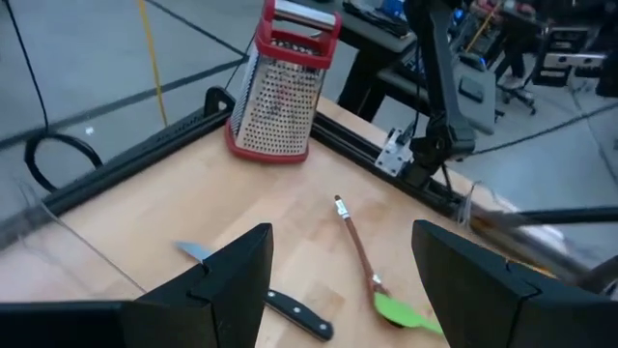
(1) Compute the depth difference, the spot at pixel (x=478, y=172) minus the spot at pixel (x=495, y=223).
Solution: ~1995 mm.
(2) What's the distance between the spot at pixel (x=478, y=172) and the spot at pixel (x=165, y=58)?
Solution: ~2650 mm.
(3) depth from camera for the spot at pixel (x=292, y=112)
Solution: ~510 mm.
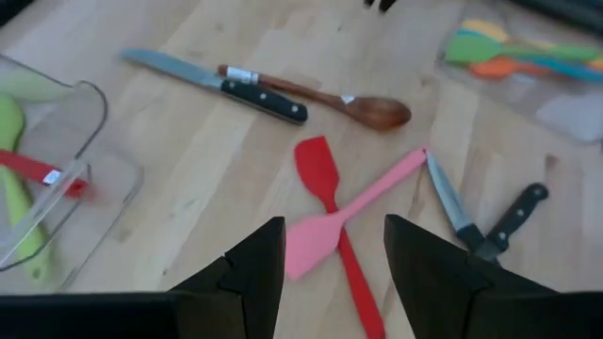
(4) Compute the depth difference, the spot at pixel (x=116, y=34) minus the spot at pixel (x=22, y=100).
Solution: ~46 mm.
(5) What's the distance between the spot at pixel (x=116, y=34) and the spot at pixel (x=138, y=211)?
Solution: ~219 mm.
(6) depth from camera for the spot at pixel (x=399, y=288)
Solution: ~93 mm.
